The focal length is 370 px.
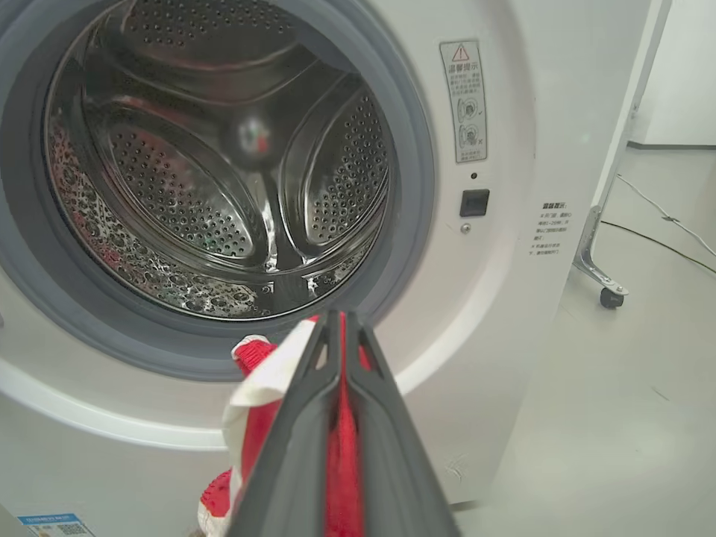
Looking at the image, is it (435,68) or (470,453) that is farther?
(470,453)

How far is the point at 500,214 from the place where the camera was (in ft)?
1.021

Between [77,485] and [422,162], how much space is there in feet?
1.528

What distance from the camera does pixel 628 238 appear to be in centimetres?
139.4

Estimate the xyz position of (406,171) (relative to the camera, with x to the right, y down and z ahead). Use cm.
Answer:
(3.9, -7.8, 29.6)

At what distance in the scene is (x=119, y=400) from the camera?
339 mm

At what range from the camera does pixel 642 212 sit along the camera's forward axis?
5.379 ft

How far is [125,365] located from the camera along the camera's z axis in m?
0.323

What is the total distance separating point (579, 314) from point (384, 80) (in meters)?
0.964

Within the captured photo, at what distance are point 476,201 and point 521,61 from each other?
10.2 cm

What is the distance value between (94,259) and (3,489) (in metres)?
0.270

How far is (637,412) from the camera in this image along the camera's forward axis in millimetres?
715

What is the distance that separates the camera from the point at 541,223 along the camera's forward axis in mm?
307

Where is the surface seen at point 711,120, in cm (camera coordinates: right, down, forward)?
(266.1, -112.0, 271.7)

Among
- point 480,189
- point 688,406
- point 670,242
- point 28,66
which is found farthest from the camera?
point 670,242

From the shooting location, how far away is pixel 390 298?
339mm

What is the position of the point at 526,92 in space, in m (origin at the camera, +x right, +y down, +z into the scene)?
(0.120, -0.126, 0.264)

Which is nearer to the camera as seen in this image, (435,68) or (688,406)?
(435,68)

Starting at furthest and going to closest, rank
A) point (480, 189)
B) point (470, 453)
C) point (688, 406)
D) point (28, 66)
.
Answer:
point (688, 406), point (470, 453), point (480, 189), point (28, 66)

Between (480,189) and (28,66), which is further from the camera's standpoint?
(480,189)

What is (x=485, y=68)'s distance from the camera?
10.42 inches

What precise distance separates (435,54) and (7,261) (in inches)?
13.74

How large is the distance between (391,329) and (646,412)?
0.697 meters
